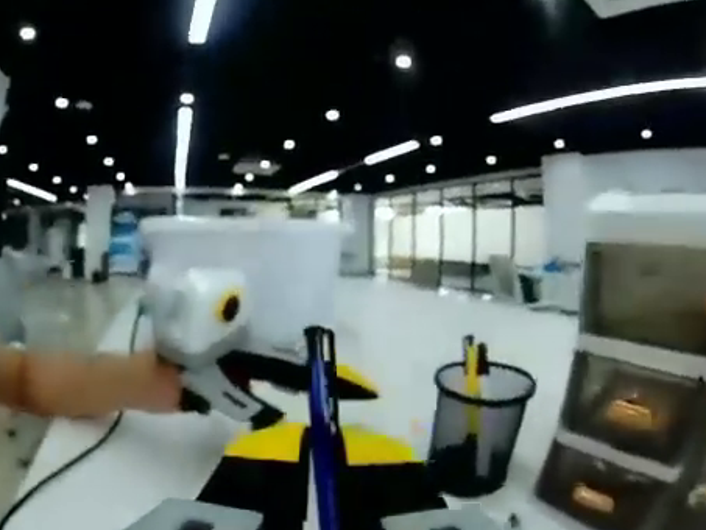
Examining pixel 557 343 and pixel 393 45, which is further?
pixel 393 45

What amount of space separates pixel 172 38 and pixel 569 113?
4281 millimetres

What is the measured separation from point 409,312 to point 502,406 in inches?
29.94

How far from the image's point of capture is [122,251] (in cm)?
504.0

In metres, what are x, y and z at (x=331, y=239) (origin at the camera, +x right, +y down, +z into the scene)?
(-0.041, -0.049, 0.628)

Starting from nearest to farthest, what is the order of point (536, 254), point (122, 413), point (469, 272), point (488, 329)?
point (122, 413) → point (488, 329) → point (536, 254) → point (469, 272)

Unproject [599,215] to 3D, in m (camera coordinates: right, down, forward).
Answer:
(0.157, -0.032, 0.166)

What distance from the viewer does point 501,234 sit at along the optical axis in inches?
194.67

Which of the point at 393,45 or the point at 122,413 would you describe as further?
the point at 393,45

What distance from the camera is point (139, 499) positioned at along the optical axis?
172 millimetres

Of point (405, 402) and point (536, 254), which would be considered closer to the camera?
point (405, 402)

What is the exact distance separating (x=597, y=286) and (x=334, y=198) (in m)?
5.557

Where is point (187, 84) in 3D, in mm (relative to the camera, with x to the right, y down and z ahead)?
(-1694, -1922, 2791)

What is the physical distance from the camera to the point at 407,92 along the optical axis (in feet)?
10.431

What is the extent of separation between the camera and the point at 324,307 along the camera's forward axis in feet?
2.164

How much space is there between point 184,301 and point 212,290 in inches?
0.91

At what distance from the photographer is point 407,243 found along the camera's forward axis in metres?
5.568

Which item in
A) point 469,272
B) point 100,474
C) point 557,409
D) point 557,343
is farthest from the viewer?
point 469,272

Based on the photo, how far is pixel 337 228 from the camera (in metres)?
0.630

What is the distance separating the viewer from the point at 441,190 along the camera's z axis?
17.855 ft

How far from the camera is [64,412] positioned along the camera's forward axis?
241 mm

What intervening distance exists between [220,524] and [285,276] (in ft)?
1.854

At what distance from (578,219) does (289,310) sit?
15.334 ft
